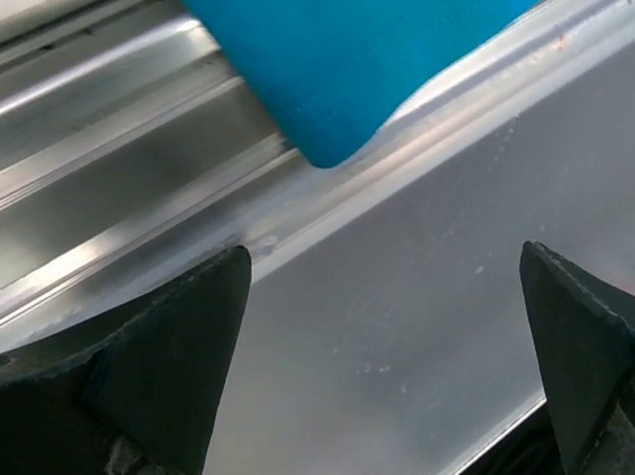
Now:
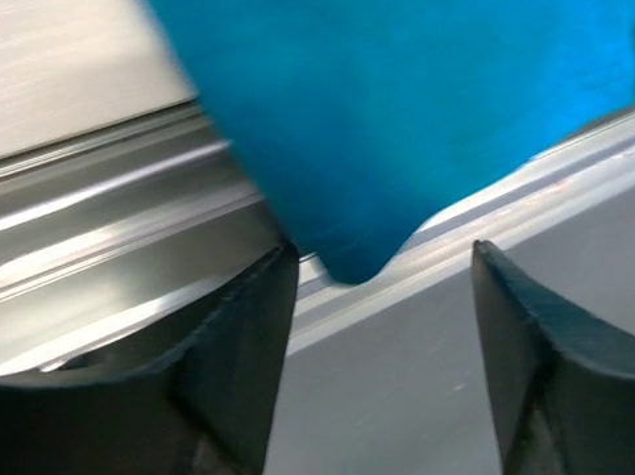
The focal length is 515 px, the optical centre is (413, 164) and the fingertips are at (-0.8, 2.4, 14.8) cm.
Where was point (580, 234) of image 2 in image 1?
[586, 96]
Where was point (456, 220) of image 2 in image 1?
[457, 88]
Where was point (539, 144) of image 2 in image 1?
out of view
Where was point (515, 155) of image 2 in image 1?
[511, 4]
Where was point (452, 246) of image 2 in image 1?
[458, 118]
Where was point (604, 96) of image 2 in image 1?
out of view
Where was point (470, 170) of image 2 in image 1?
[464, 24]
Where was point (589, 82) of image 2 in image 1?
out of view
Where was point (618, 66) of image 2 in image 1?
out of view
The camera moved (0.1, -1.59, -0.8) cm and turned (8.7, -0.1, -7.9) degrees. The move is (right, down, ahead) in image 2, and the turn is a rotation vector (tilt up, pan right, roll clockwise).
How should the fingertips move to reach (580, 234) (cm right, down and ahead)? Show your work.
Match in image 1: (586, 96)
Lens distortion: small
With the camera's turn undone = (586, 96) rotated by (-8.7, 0.1, 7.9) degrees = (588, 199)
Shift in y = 199 - 234 = -35 px
Pixels from centre = 199 - 164 = 35 px
Depth = (focal length * move down - pixels from centre * move ahead) / shift = (515 * (-1.59) - 35 * (-0.8)) / (-35) = (-818.85 - (-28)) / (-35) = -790.85 / (-35) = 22.6 cm
Right of the camera = (x - centre x) * depth / focal length = (580 - 413) * 22.6 / 515 = 7.3 cm
Down from the camera = (y - centre y) * depth / focal length = (234 - 164) * 22.6 / 515 = 3.1 cm
From the fingertips = (right, down, depth) - fingertips = (7.3, 3.1, 22.6) - (-0.8, 2.4, 14.8) = (8.1, 0.7, 7.8) cm
Between the fingers? no
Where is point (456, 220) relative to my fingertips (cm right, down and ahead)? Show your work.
Match in image 1: (457, 88)
Lens distortion: small
With the camera's turn undone = (457, 88) rotated by (-8.7, 0.1, 7.9) degrees = (462, 173)
Shift in y = 173 - 220 = -47 px
Pixels from centre = 173 - 164 = 9 px
Depth = (focal length * move down - pixels from centre * move ahead) / shift = (515 * (-1.59) - 9 * (-0.8)) / (-47) = (-818.85 - (-7.2)) / (-47) = -811.65 / (-47) = 17.3 cm
Right of the camera = (x - centre x) * depth / focal length = (456 - 413) * 17.3 / 515 = 1.4 cm
Down from the camera = (y - centre y) * depth / focal length = (220 - 164) * 17.3 / 515 = 1.9 cm
From the fingertips = (right, down, depth) - fingertips = (1.4, 1.9, 17.3) - (-0.8, 2.4, 14.8) = (2.2, -0.5, 2.5) cm
Between the fingers? no
